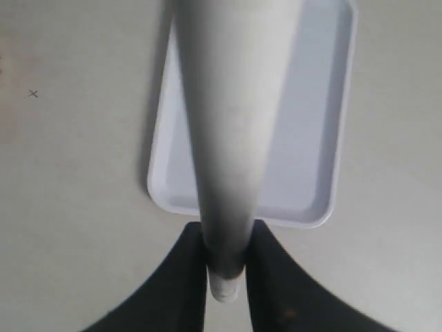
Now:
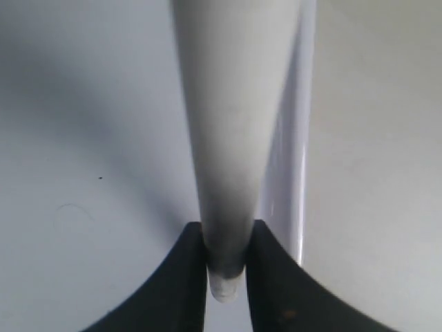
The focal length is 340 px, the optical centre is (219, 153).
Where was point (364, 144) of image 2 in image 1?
[374, 98]
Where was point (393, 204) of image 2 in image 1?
[385, 129]
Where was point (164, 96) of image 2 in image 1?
[293, 59]
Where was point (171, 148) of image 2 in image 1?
[292, 82]
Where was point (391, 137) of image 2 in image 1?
[386, 97]
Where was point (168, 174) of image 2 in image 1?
[288, 94]
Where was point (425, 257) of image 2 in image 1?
[399, 160]
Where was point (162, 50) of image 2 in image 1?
[296, 40]
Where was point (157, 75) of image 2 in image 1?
[292, 50]
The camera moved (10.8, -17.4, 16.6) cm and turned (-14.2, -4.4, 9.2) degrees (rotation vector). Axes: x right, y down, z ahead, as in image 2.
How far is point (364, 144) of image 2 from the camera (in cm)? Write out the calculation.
Match in image 1: (374, 98)
Lens distortion: small
Without the rotation = (374, 98) rotated by (14.2, 4.4, -9.2) degrees = (403, -29)
Disparity in y = -29 − 144 = -173 px
Pixels from centre = -29 − 153 = -182 px
Depth = (focal length × move down − pixels from centre × move ahead) ÷ disparity = (340 × (-17.4) − (-182) × 16.6) ÷ (-173) = (-5916 − (-3021.2)) ÷ (-173) = -2894.8 ÷ (-173) = 16.7 cm
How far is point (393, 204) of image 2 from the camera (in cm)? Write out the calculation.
Match in image 1: (385, 129)
Lens distortion: small
Without the rotation = (385, 129) rotated by (14.2, 4.4, -9.2) degrees = (416, 6)
Disparity in y = 6 − 204 = -198 px
Pixels from centre = 6 − 153 = -147 px
Depth = (focal length × move down − pixels from centre × move ahead) ÷ disparity = (340 × (-17.4) − (-147) × 16.6) ÷ (-198) = (-5916 − (-2440.2)) ÷ (-198) = -3475.8 ÷ (-198) = 17.6 cm
